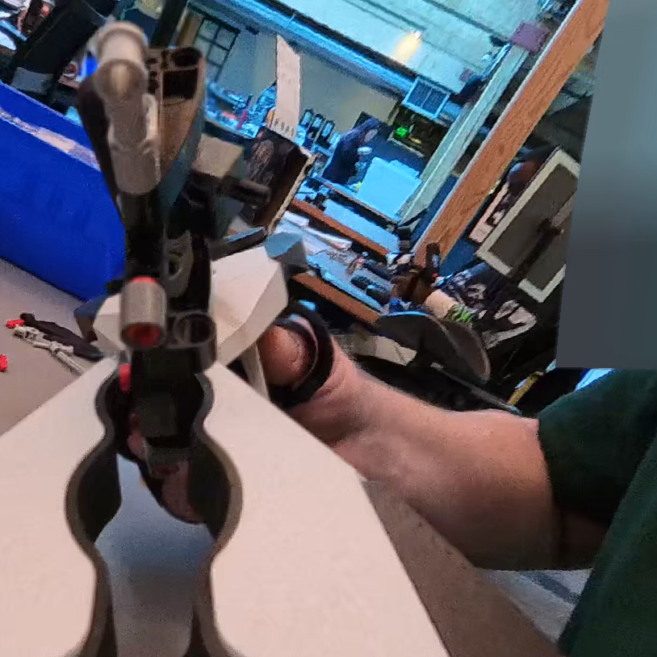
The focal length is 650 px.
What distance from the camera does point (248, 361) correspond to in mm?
211

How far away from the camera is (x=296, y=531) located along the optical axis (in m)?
0.09

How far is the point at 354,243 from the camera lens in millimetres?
3084

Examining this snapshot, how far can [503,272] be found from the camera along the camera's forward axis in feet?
6.36

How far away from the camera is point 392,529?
0.290 feet

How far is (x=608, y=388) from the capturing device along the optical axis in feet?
1.42

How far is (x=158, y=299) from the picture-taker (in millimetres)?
108

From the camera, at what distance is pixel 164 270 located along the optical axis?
0.382 ft

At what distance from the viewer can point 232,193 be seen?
0.15 metres
